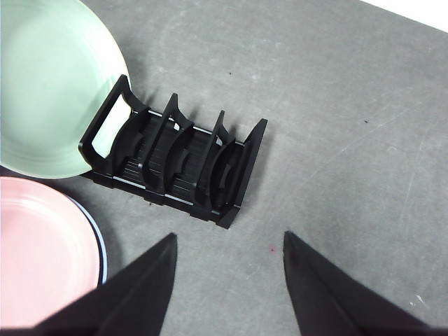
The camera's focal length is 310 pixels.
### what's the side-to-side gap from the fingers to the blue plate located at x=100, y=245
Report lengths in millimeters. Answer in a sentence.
The sideways correction needed to align the end effector with the blue plate located at x=100, y=245 is 136 millimeters to the left.

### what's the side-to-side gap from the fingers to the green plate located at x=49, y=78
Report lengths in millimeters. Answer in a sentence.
The sideways correction needed to align the end effector with the green plate located at x=49, y=78 is 200 millimeters to the left.

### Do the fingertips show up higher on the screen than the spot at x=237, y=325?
Yes.

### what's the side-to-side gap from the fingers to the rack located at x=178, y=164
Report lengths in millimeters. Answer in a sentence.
The sideways correction needed to align the end effector with the rack located at x=178, y=164 is 64 millimeters to the left.

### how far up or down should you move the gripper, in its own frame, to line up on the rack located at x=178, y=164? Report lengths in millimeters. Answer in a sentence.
The TCP, moving up or down in the gripper's frame to center on the rack located at x=178, y=164, needs to go 69 millimeters down.

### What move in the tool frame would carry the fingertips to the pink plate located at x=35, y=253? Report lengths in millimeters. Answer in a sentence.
The fingertips will meet the pink plate located at x=35, y=253 after a gripper-frame move of 204 millimeters to the left, 132 millimeters down and 173 millimeters forward.

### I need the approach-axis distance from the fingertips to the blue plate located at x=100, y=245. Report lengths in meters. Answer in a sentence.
Looking down the gripper's axis, the fingertips are behind the blue plate located at x=100, y=245 by 0.18 meters.

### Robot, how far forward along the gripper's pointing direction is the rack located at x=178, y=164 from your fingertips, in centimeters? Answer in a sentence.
To be level with the rack located at x=178, y=164, the gripper must still advance 27 centimeters.

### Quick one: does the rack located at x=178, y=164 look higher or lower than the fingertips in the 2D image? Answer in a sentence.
In the 2D image, the rack located at x=178, y=164 appears higher than the fingertips.

